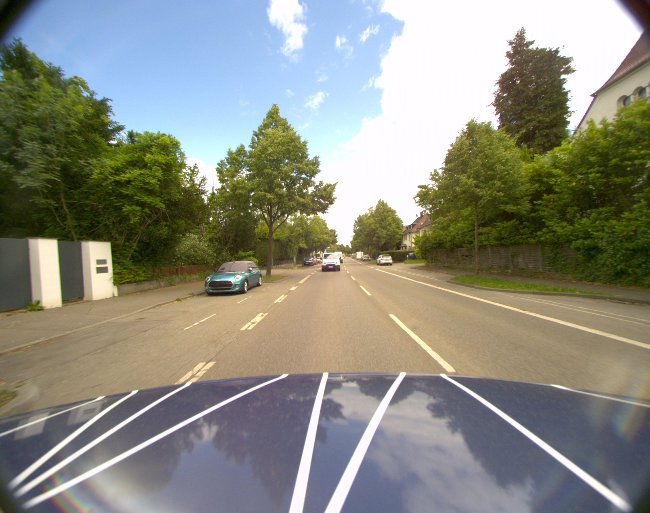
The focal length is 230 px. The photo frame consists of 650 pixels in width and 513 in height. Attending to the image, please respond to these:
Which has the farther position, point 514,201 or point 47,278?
point 514,201

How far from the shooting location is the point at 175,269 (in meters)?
12.8

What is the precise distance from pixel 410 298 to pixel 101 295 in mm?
11592

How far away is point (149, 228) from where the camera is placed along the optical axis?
1011 centimetres

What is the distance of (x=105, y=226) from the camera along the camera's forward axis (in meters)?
8.89

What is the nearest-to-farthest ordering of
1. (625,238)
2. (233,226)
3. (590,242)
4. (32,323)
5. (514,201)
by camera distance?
1. (32,323)
2. (625,238)
3. (590,242)
4. (514,201)
5. (233,226)

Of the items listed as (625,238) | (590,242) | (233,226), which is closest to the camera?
(625,238)

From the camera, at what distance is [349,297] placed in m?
9.19

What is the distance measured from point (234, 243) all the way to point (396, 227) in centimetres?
2659

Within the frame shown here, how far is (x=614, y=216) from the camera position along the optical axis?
8.51 m

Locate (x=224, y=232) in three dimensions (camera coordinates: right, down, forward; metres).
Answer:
(-7.89, -2.02, 17.59)

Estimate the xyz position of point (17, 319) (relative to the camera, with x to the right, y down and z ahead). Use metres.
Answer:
(-8.36, 1.64, 6.18)

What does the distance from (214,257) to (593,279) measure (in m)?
20.6

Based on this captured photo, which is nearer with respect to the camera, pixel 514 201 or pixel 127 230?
pixel 127 230

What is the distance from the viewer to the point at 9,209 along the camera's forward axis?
808cm

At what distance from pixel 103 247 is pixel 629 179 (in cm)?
1937

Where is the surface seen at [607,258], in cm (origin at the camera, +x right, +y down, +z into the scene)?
(1009, -1, 819)

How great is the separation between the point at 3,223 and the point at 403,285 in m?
16.6

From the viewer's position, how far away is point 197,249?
49.6 feet

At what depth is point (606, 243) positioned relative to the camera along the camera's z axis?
8.26 metres

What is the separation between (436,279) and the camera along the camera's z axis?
14418 mm

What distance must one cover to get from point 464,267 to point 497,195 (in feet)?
32.2

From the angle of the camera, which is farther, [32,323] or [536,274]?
[536,274]
